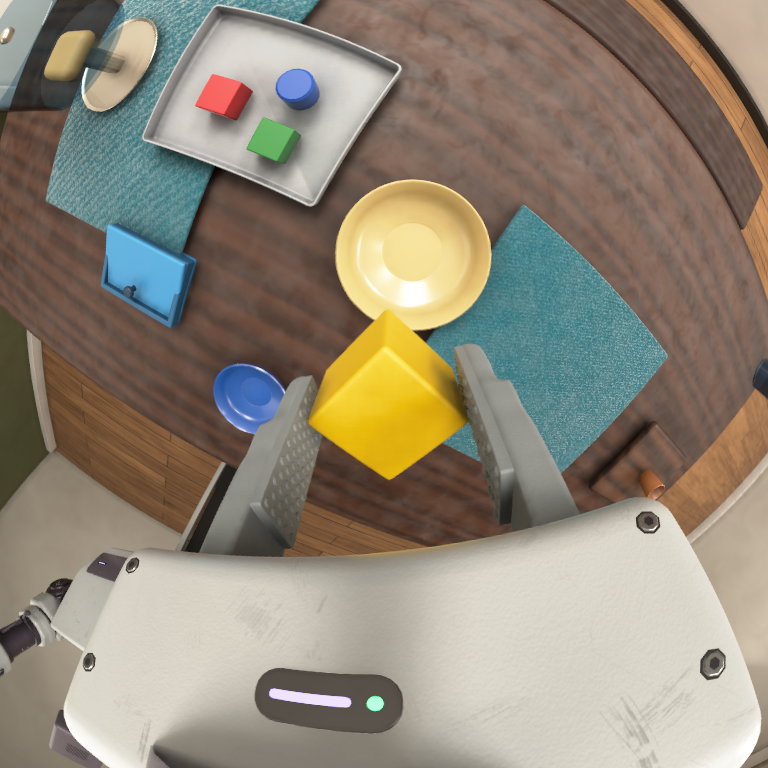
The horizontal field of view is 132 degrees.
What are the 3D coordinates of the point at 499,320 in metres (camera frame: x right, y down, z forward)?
(0.156, -0.086, 0.424)

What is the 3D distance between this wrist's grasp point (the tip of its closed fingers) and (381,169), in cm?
32.7

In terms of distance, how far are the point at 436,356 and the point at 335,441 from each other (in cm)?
5.7

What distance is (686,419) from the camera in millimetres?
515

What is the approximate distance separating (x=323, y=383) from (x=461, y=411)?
0.06m

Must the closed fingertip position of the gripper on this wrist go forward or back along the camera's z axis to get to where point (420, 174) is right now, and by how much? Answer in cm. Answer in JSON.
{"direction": "forward", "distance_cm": 20.3}

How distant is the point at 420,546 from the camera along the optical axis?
2.01m

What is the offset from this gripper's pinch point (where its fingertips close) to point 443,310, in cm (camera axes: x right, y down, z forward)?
(7.3, -8.8, 25.9)

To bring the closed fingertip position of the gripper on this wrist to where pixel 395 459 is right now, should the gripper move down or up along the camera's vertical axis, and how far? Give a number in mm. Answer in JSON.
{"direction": "down", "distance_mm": 33}

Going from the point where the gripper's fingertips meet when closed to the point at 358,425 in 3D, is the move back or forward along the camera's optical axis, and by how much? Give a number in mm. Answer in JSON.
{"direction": "back", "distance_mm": 28}

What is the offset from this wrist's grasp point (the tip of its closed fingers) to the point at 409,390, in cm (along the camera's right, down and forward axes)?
(0.7, 0.6, -3.6)

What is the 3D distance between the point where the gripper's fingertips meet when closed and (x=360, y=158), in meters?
0.34

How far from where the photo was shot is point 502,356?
0.45 m

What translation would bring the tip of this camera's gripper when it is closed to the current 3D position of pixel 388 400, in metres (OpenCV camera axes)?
(0.000, 0.010, -0.033)

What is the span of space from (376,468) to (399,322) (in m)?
0.06

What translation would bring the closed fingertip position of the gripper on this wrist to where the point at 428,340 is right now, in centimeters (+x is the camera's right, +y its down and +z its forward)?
(5.9, -5.5, 29.9)

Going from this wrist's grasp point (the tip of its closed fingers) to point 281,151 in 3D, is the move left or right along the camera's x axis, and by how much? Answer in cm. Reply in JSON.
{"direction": "left", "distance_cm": 11.5}

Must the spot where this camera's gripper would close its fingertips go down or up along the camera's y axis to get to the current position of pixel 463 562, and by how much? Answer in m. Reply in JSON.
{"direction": "down", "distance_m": 0.029}

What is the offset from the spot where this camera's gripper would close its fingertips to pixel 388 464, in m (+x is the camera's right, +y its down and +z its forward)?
(0.000, 0.036, -0.019)

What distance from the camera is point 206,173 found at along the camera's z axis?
0.33 metres
